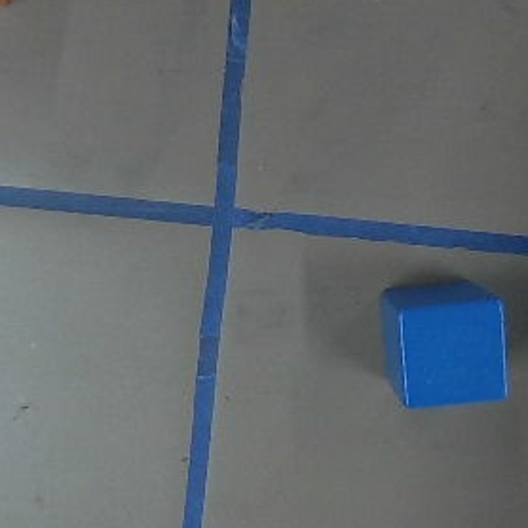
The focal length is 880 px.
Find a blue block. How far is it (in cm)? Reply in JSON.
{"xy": [445, 340], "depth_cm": 40.6}
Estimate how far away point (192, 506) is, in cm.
47.2
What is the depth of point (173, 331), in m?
0.453
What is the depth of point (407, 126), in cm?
43.7
